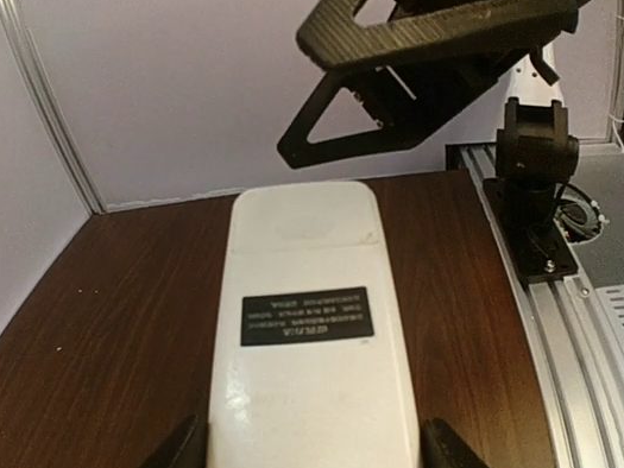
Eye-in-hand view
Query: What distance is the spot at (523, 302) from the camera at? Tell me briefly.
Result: Approximately 0.356m.
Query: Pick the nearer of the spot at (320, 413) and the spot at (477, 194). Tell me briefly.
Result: The spot at (320, 413), by the look of it.
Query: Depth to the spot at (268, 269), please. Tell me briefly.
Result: Around 0.121m.
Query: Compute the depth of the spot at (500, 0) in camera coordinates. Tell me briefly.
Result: 0.089m or so.
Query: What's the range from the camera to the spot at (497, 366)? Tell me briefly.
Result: About 0.311m from the camera.
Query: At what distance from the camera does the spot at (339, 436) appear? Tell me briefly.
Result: Approximately 0.085m.
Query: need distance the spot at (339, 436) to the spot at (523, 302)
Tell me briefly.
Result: roughly 0.339m
